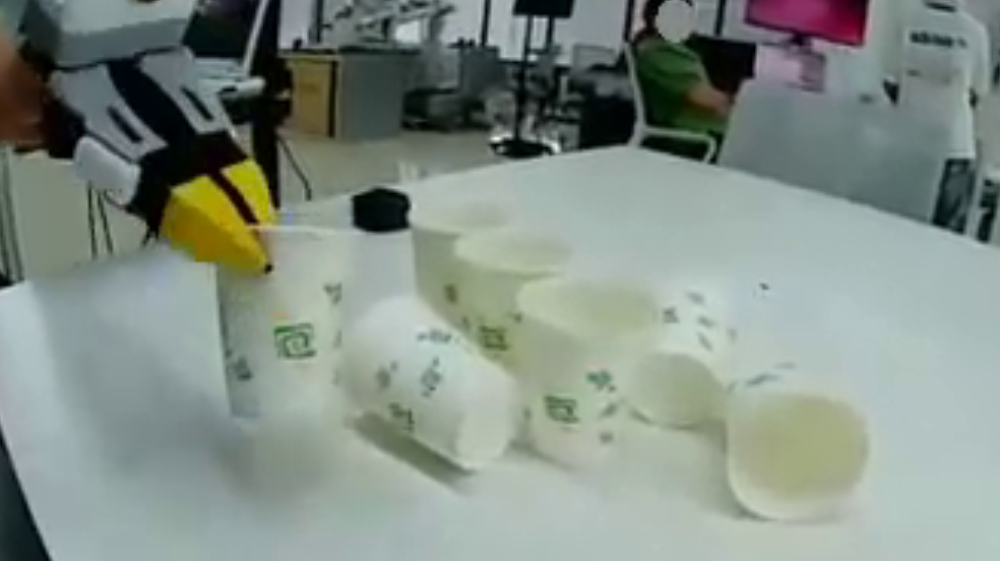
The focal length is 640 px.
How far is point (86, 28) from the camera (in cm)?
19.1
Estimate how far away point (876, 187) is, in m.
1.161
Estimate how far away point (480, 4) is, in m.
5.008
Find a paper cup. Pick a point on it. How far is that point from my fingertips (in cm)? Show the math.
Where the fingertips would meet: at (638, 541), depth ≈ 12.8 cm
Paper cup: at (413, 373), depth ≈ 30.7 cm
Forward = object depth − fingertip depth = 30.7 − 12.8 = 17.9 cm
Right of the fingertips ≈ -9.6 cm
Down from the fingertips ≈ -0.9 cm
Straight-line distance = √(forward² + right² + down²) = √(17.9² + (-9.6)² + (-0.9)²) = 20.3 cm
